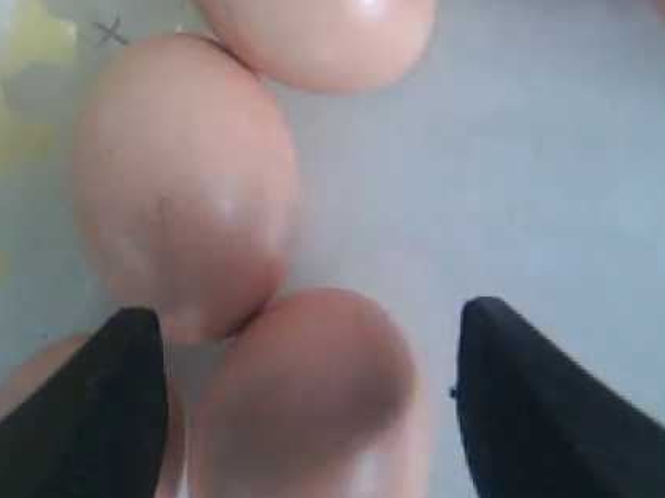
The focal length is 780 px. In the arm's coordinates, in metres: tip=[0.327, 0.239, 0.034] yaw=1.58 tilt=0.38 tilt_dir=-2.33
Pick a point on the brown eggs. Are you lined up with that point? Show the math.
Brown eggs: at (308, 429)
Where the gripper would land: (329, 333)
Error right in the image: about -0.001 m
Error up in the image: about -0.013 m
Image right, in the arm's axes = (cos(yaw), sin(yaw)) = (cos(1.58), sin(1.58)) = (-0.009, 1.000)
Image up, in the arm's axes = (-sin(yaw), cos(yaw)) = (-1.000, -0.009)
Move = error right * image right + error up * image up = -0.001 * (-0.009, 1.000) + (-0.013) * (-1.000, -0.009) = (0.013, -0.001) m
Goal = tip + move = (0.327, 0.239) + (0.013, -0.001) = (0.340, 0.238) m
Length of the move = sqrt(0.013^2 + (-0.001)^2) = 0.013 m
Lined up (within 0.02 m)? 0.013 < 0.02, so yes
